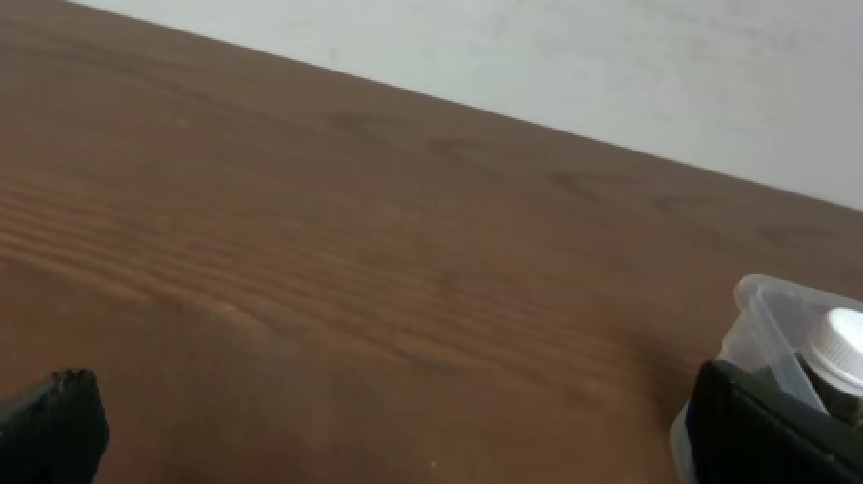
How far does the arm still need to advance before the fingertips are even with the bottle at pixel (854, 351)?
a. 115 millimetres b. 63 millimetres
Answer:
a
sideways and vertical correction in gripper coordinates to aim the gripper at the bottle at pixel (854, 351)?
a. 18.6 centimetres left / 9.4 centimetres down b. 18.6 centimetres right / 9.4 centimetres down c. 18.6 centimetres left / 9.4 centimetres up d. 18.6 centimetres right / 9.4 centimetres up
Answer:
b
